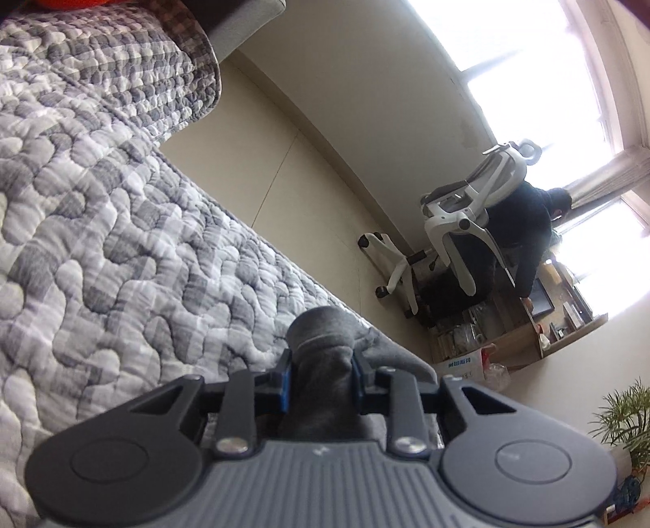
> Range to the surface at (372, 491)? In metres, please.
0.05 metres
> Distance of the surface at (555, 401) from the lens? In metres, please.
1.28 metres
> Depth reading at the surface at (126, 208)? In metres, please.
0.12 metres
